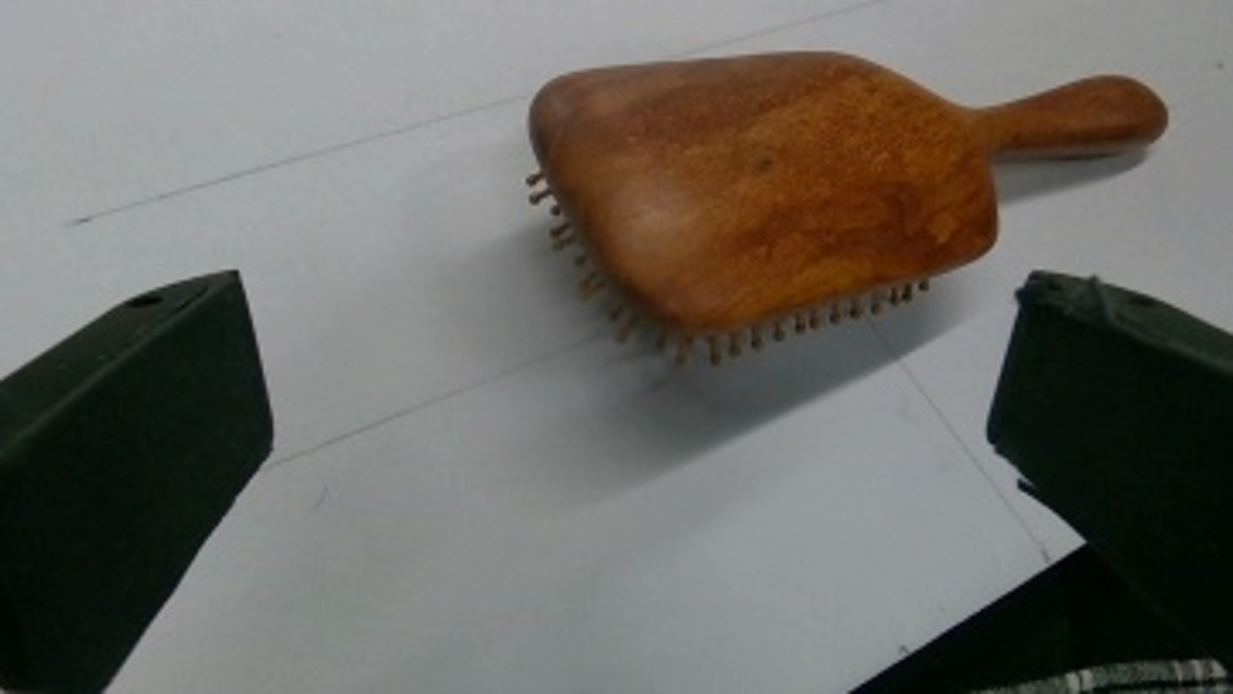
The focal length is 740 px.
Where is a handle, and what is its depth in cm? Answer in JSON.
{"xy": [1098, 117], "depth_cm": 24.5}
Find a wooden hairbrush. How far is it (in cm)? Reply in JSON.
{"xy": [766, 182], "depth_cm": 17.7}
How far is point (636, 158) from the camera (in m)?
0.170
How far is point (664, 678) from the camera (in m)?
0.169
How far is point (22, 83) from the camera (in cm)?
23.1
